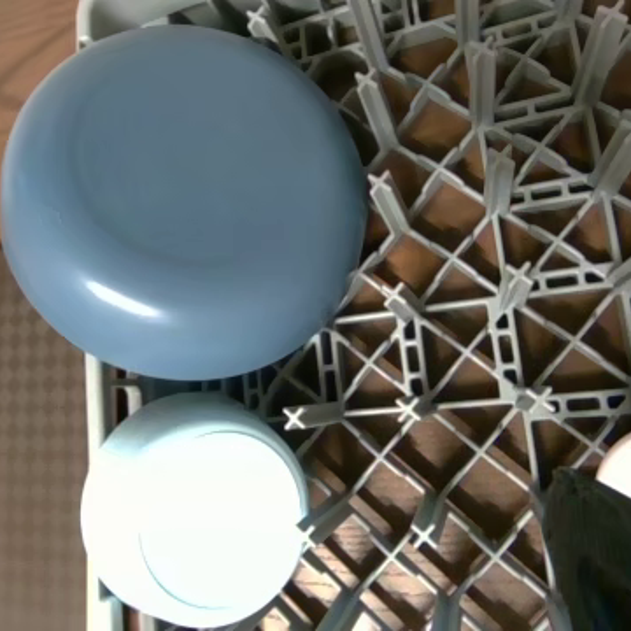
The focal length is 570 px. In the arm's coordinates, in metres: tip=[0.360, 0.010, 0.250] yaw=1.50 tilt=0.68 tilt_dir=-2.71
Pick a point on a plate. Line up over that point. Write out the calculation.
Plate: pixel (183, 195)
Spot straight below the gripper: (419, 438)
Offset right in the image ≈ -0.088 m
Offset up in the image ≈ 0.115 m
Image right, in the arm's axes = (cos(yaw), sin(yaw)) = (cos(1.50), sin(1.50)) = (0.071, 0.997)
Image up, in the arm's axes = (-sin(yaw), cos(yaw)) = (-0.997, 0.071)
Move = offset right × image right + offset up × image up = -0.088 × (0.071, 0.997) + 0.115 × (-0.997, 0.071) = (-0.121, -0.080) m
Target = tip + move = (0.360, 0.010) + (-0.121, -0.080) = (0.239, -0.070) m
Distance to move = √((-0.121)² + (-0.080)²) = 0.145 m
Lined up to begin with (within 0.02 m)? 0.145 ≥ 0.02, so no
